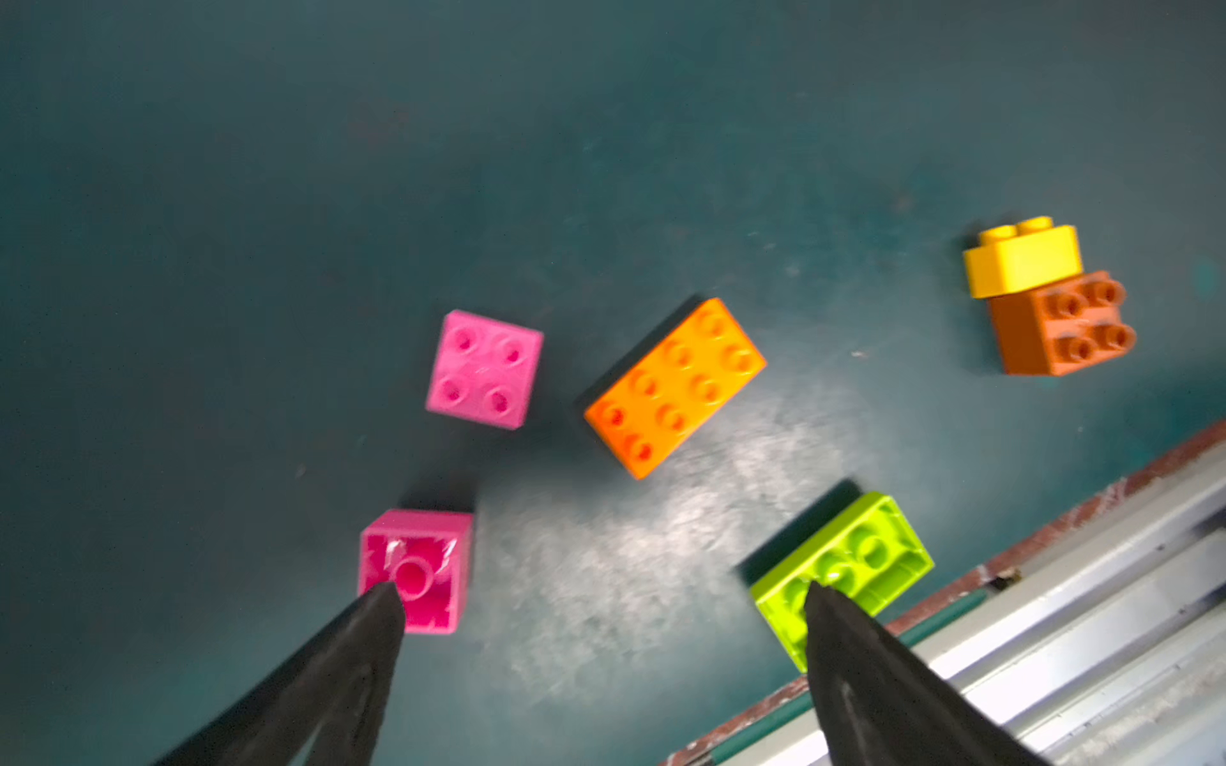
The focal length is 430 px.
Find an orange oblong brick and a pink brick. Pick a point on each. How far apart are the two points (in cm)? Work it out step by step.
Orange oblong brick: pixel (666, 397), depth ≈ 15.7 cm
Pink brick: pixel (487, 357), depth ≈ 14.4 cm
Difference across the image ≈ 6.3 cm
Depth difference = 15.7 - 14.4 = 1.3 cm
Straight-line distance = √(difference across the image² + depth difference²) = √(6.3² + 1.3²) = 6.4 cm
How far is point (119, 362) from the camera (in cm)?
15.1
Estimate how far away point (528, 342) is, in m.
0.14
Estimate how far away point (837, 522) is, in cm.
16.5
